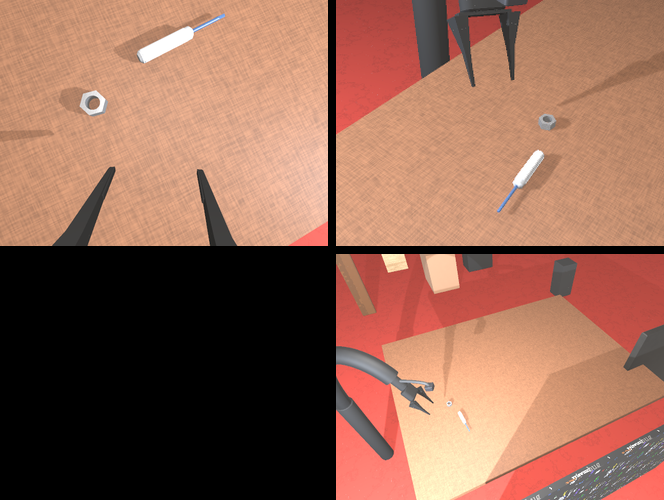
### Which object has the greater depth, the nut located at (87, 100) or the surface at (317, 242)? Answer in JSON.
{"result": "surface at (317, 242)"}

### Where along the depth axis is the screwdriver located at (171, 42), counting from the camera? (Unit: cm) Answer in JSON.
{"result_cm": 20.9}

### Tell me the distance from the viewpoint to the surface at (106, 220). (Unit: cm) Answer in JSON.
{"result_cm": 20.0}

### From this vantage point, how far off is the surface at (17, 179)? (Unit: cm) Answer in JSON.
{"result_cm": 19.5}

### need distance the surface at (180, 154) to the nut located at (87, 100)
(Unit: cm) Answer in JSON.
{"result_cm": 12.8}

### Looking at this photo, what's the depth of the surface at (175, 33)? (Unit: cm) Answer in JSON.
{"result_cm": 21.1}

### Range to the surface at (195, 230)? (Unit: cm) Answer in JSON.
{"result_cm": 20.9}

